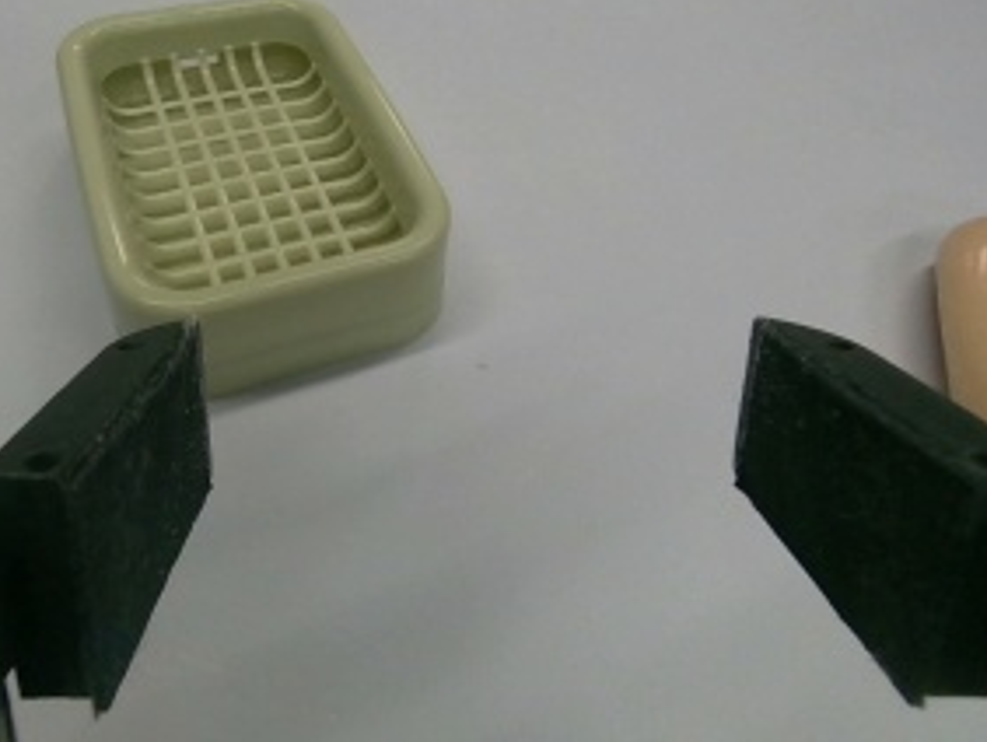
<question>To be horizontally centred in the wrist-camera photo, does the pale green soap dish located at (267, 204) need to move right or left?</question>
<answer>Right</answer>
<question>Is the pale green soap dish located at (267, 204) less than 5 in wide from edge to edge? (Y/N)</question>
<answer>Y</answer>
